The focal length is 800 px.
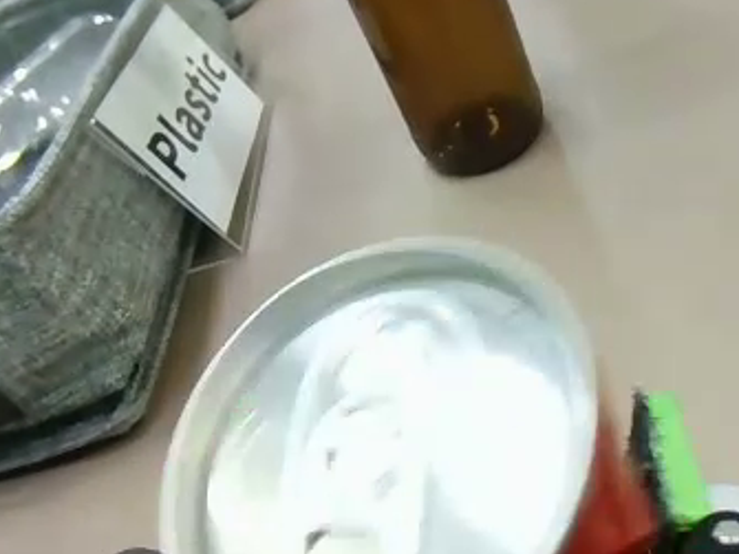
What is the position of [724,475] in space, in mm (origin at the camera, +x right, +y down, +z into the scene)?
(88, 52, 185)

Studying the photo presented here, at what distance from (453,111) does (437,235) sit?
46 millimetres

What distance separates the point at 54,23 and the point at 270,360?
0.435 meters

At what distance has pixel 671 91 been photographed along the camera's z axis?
0.968ft

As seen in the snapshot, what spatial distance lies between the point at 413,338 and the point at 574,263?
0.170 metres

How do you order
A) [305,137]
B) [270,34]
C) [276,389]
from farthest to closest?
1. [270,34]
2. [305,137]
3. [276,389]

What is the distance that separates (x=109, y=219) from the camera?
279mm

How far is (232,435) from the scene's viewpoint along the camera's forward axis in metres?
0.103

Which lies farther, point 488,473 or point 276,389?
point 276,389

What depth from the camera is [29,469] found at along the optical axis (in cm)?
29.6

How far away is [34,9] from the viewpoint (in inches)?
17.97

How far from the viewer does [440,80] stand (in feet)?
0.923

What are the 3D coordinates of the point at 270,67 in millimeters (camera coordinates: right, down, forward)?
(-59, -121, 454)

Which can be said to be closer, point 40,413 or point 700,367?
point 700,367

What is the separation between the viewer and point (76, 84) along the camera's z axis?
425 mm

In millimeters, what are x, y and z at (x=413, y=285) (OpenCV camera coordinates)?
(6, 1, 105)

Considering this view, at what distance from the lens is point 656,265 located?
24.0 centimetres

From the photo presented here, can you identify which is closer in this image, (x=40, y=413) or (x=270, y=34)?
(x=40, y=413)

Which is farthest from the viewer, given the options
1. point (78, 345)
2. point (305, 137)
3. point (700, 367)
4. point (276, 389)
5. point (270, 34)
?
point (270, 34)

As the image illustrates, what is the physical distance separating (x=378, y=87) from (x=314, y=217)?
0.300 feet

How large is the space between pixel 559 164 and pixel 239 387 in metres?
0.214

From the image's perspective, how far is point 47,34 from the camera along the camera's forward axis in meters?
0.467

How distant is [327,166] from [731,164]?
0.175 metres
